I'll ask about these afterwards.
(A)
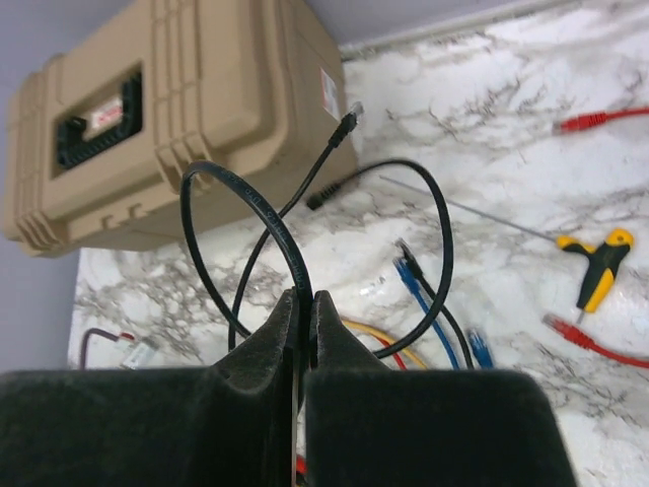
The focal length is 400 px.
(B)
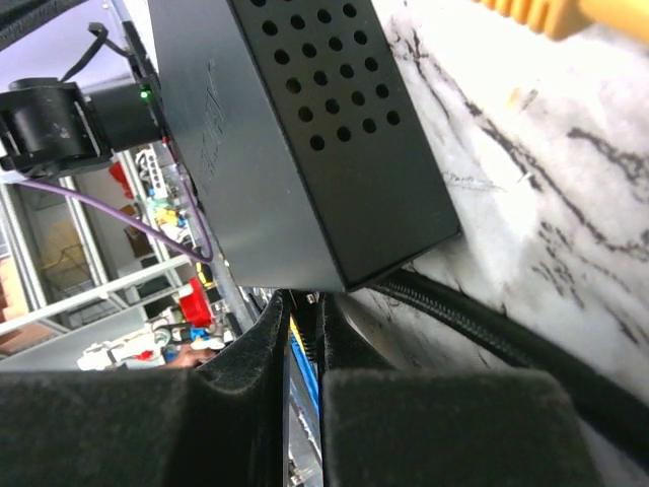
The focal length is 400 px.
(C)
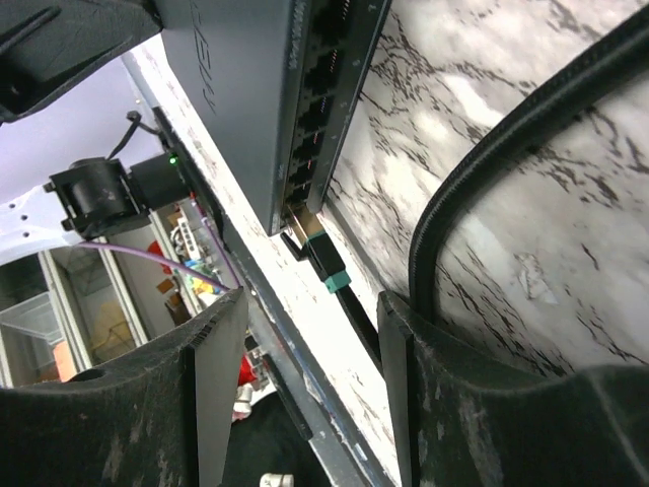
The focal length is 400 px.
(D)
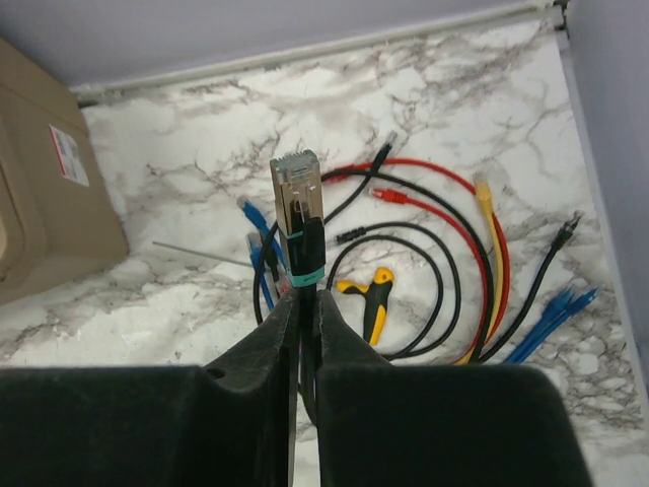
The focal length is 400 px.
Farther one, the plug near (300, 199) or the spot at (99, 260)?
I'd go with the spot at (99, 260).
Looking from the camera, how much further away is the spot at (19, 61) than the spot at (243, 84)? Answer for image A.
I'd say 12.9 in.
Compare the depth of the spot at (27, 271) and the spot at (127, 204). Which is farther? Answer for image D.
Looks like the spot at (127, 204).
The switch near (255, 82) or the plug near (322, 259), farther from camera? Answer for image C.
It's the plug.
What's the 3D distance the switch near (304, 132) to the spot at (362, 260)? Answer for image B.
Approximately 0.9 in.
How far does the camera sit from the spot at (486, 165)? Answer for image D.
About 16.4 in from the camera.
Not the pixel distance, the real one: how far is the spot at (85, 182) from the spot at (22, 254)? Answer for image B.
Approximately 21.7 in.
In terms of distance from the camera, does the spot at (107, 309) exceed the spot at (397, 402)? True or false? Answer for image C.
True.
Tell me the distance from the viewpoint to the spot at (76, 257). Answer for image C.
The depth is 97.9 in.
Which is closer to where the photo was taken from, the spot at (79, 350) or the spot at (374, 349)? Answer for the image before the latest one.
The spot at (374, 349) is the nearer one.
